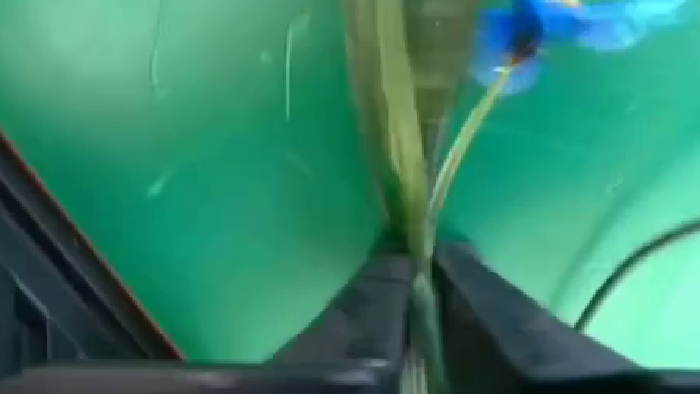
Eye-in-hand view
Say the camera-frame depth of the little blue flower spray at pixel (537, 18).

8.9 centimetres

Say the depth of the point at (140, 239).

10.5 centimetres

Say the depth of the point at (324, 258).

10.7 centimetres

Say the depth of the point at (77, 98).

9.4 centimetres

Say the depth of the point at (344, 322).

6.8 centimetres

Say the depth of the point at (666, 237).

10.6 centimetres

